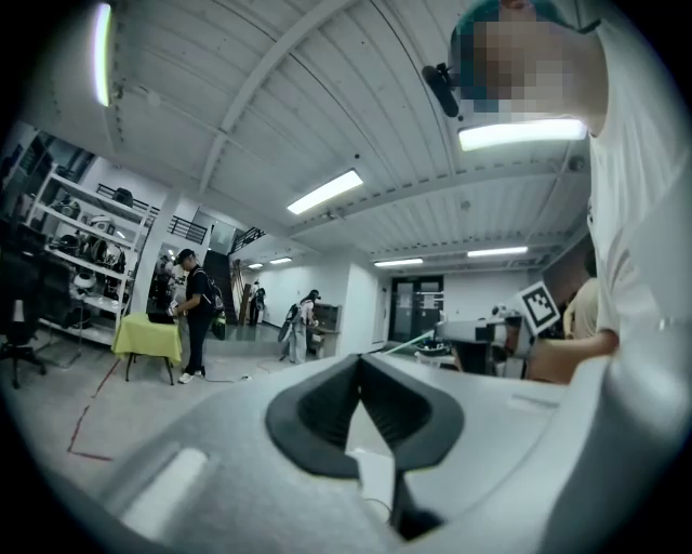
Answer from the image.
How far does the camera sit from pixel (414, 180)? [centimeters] 211.6 cm.
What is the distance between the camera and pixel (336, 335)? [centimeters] 391.5 cm.
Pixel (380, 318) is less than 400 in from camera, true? Yes.
